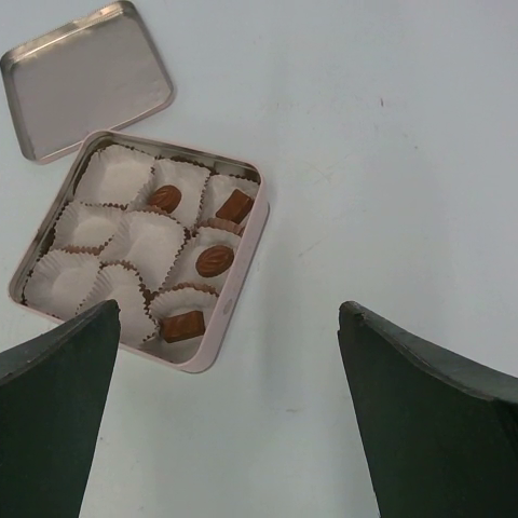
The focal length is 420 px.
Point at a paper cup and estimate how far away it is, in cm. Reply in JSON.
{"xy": [64, 275], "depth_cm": 40.3}
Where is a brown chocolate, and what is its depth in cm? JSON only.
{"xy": [236, 207], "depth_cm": 38.2}
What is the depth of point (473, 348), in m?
0.333
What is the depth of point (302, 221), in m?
0.393
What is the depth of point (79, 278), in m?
0.399
